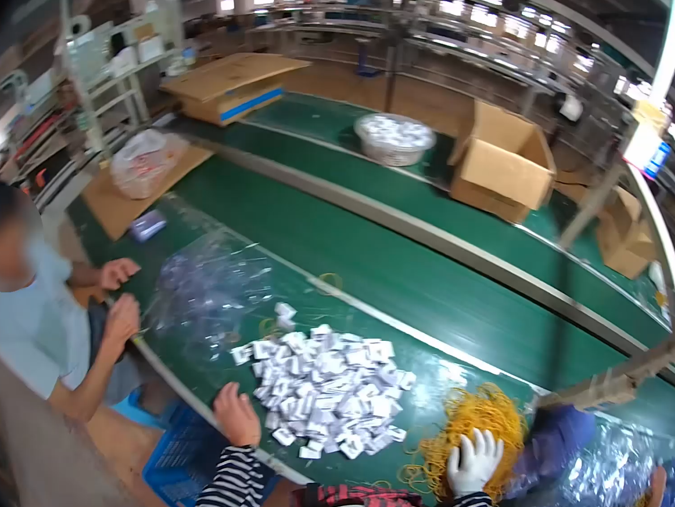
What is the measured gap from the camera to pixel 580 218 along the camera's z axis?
625 mm

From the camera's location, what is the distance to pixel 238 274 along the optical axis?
64.6cm

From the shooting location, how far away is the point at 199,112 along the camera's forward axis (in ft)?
3.497

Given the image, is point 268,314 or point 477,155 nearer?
point 268,314

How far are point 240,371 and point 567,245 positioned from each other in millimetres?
1070

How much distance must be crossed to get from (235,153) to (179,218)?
317mm

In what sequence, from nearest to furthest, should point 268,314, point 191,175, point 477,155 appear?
point 268,314 < point 477,155 < point 191,175

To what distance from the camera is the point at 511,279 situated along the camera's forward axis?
0.621 metres

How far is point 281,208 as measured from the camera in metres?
0.823

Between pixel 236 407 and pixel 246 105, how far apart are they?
4.201 ft

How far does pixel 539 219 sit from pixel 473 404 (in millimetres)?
758

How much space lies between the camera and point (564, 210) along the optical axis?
2.750 feet

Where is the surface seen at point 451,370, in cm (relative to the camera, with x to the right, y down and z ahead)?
(24.9, 25.8, 53.2)

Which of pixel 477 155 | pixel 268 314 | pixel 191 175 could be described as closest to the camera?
pixel 268 314

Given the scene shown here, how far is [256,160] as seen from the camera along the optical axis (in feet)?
2.927

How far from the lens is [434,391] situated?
0.502 meters

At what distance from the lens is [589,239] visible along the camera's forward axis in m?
0.834

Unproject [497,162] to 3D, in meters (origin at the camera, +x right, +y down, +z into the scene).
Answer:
(0.461, -0.267, 0.673)

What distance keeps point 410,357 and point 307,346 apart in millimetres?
221

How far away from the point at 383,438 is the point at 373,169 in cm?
92.6

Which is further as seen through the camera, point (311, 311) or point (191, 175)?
point (191, 175)

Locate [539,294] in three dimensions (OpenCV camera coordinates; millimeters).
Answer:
(550, 110, 600)
